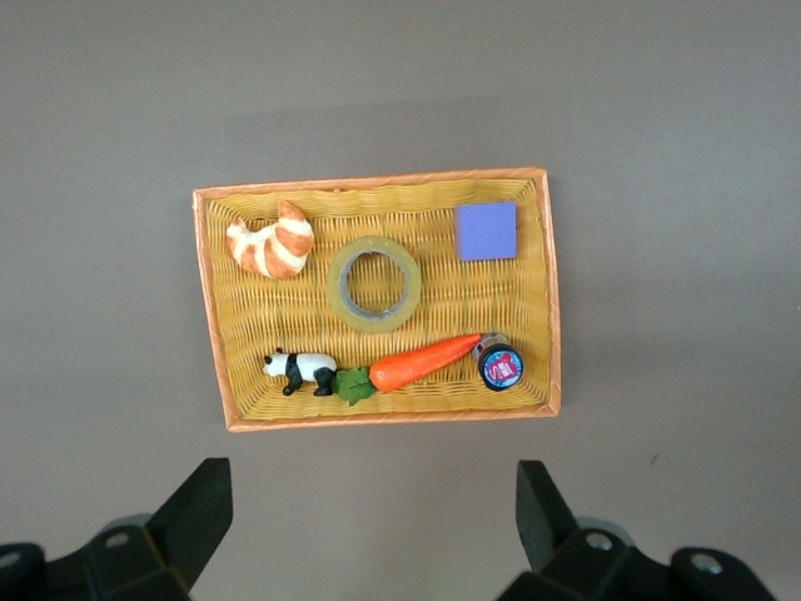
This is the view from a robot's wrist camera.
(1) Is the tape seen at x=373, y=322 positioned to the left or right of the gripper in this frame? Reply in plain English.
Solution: The lateral correction needed for the tape seen at x=373, y=322 is to the left.
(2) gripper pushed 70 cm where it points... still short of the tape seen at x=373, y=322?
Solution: Nope
